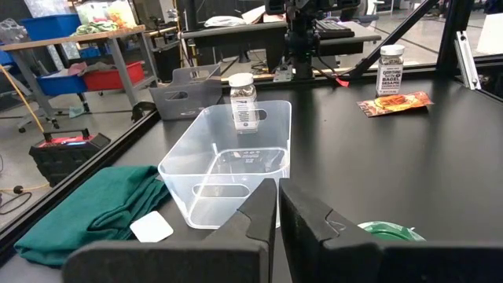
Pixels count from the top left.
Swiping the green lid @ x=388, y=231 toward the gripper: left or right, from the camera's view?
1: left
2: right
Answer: 1: left
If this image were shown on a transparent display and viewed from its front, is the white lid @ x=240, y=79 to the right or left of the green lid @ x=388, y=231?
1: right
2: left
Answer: 2: left
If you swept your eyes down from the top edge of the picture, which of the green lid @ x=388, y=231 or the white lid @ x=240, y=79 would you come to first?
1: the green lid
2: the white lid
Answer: 2: the white lid
